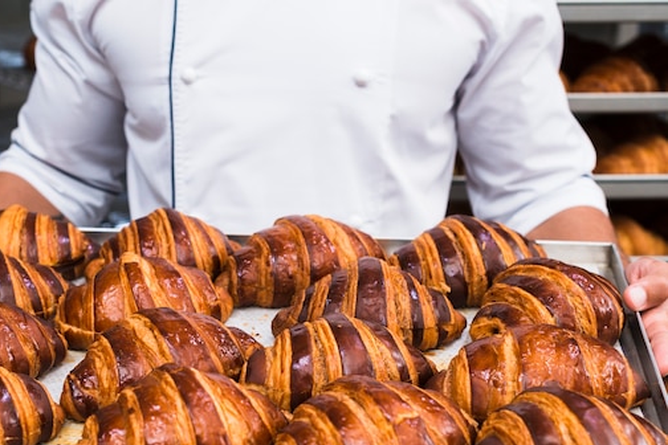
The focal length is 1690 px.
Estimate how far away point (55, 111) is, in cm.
166.9
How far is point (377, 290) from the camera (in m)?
1.27
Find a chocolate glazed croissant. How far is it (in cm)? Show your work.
Location: (182, 425)
Endpoints: (84, 431), (285, 420)
Apparent span = sqrt((285 - 84)^2 + (431 - 420)^2) = 201 px
Actual span: about 13.5 cm
Depth = focal length * actual span / apparent span = 1690 * 13.5 / 201 = 113.5 cm
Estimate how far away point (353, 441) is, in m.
1.11
